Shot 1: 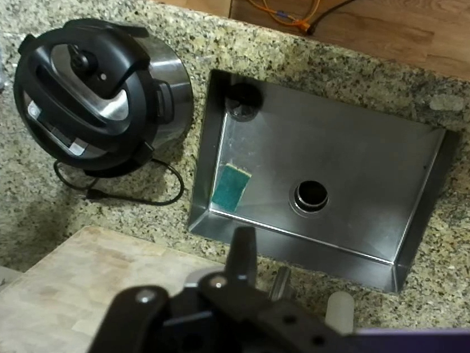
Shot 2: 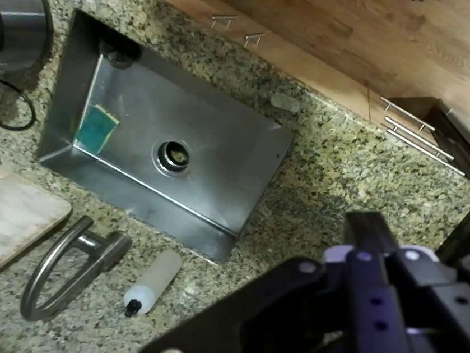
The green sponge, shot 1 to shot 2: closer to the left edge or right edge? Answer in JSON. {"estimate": "left edge"}
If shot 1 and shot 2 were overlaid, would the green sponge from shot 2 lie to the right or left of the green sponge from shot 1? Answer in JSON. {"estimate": "left"}
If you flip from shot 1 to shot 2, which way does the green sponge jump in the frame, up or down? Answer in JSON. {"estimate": "up"}
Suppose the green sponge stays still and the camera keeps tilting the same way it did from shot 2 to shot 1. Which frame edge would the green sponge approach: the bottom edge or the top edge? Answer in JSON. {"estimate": "the bottom edge"}
